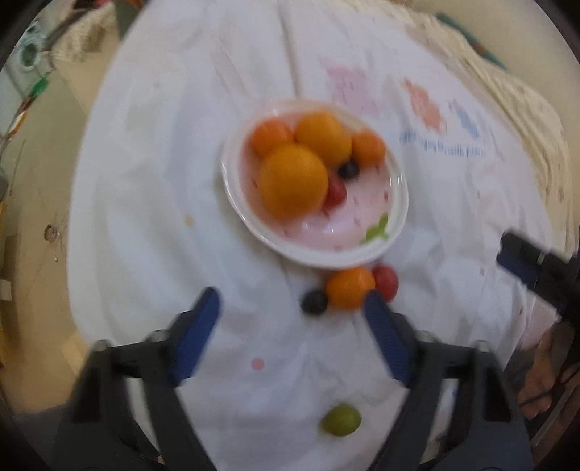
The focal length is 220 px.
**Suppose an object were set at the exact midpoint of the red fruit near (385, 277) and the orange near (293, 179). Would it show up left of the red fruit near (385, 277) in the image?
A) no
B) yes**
B

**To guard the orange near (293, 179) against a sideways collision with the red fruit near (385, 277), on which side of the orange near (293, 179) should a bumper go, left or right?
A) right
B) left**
A

